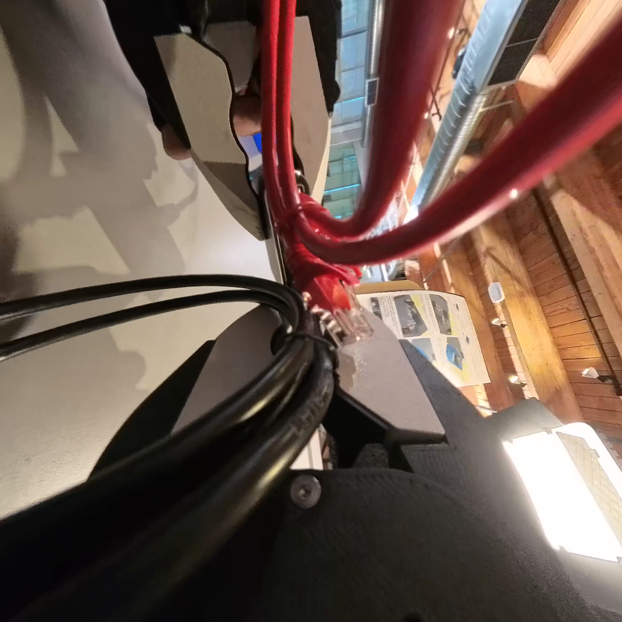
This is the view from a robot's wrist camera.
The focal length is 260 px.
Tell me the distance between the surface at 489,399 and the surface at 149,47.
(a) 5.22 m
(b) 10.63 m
a
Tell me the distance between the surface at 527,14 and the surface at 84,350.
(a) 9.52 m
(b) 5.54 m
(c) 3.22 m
c
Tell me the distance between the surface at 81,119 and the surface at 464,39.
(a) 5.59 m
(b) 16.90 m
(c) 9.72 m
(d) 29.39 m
a
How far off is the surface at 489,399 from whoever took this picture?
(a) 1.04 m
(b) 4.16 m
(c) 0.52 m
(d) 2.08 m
b
